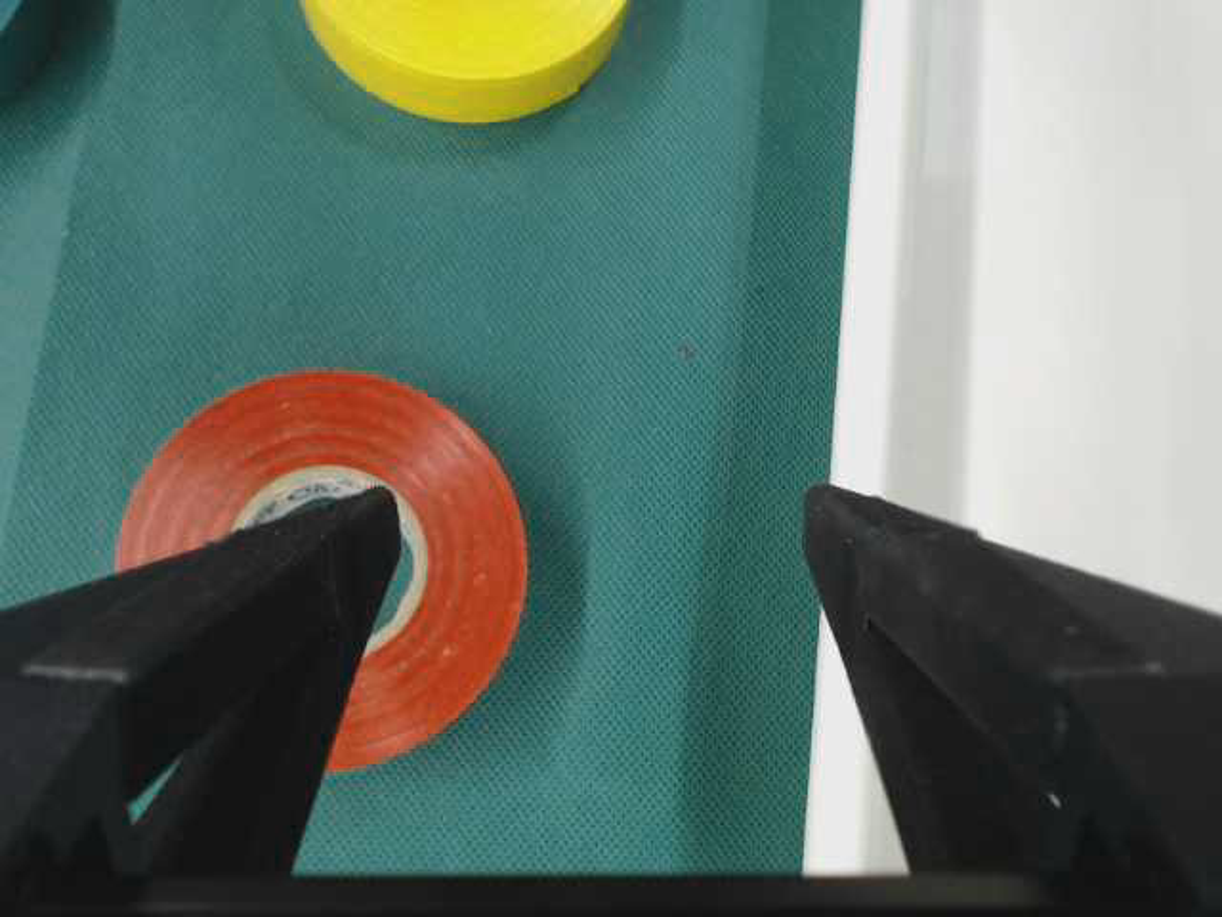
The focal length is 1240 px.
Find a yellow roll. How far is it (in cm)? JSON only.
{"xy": [472, 62], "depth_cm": 25.2}
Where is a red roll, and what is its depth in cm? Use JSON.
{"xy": [291, 440], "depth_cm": 23.1}
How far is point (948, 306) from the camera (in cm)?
27.2
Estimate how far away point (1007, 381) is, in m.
0.271
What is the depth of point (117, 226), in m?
0.254
